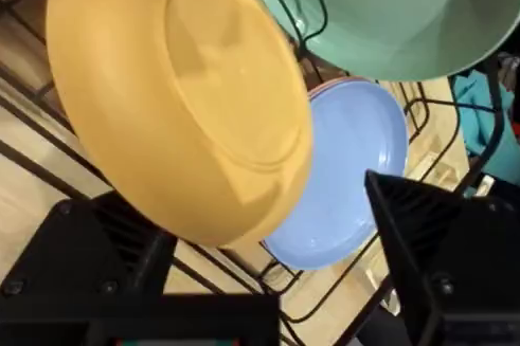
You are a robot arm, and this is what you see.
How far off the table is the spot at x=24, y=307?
17.2 centimetres
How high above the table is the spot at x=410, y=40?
7.9 centimetres
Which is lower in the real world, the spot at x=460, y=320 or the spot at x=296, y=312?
The spot at x=296, y=312
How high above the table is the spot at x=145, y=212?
14.6 centimetres
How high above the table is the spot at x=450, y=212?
20.7 centimetres
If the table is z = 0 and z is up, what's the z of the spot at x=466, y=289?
22.9 centimetres
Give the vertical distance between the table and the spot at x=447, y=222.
21.0 centimetres
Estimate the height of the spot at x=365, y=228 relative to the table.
5.0 centimetres
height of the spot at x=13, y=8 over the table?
0.0 centimetres
